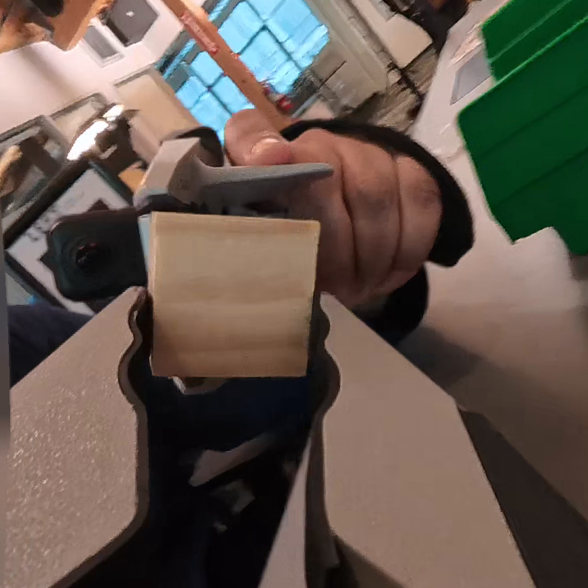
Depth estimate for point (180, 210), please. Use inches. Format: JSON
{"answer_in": 5.9}

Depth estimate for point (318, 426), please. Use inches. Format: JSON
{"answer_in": 3.8}

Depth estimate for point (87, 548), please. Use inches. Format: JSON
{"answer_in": 2.5}

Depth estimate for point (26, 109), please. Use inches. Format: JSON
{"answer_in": 188.0}

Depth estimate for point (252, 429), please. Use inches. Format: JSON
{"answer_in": 18.3}

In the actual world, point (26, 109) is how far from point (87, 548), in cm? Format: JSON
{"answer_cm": 553.4}

